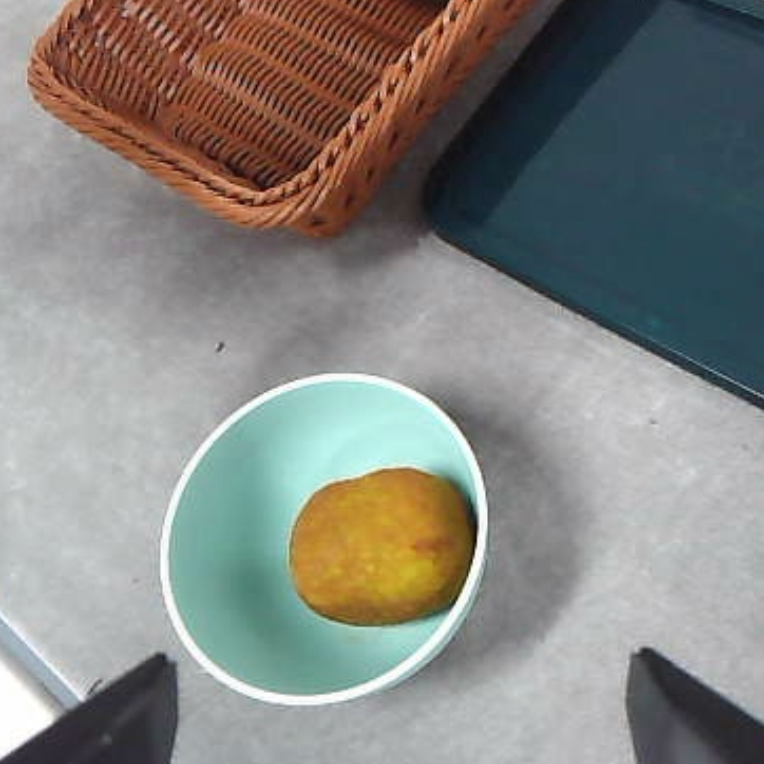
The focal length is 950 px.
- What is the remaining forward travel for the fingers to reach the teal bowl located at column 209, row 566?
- 21.4 cm.
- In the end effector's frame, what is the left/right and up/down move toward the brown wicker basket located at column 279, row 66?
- Left by 6.0 cm, up by 8.1 cm.
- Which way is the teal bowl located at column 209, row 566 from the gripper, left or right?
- Left.
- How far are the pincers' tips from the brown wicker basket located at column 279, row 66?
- 42.8 cm.
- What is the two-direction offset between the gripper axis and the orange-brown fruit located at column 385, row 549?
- Left by 0.5 cm, down by 7.6 cm.
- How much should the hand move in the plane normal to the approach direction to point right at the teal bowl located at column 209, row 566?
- Left by 7.1 cm, down by 9.6 cm.
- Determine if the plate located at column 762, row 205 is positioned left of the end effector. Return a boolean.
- False
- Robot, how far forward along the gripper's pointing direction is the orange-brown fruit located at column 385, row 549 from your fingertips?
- 18.8 cm.
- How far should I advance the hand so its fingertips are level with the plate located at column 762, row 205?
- 28.9 cm.
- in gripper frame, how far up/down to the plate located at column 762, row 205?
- Up by 2.7 cm.
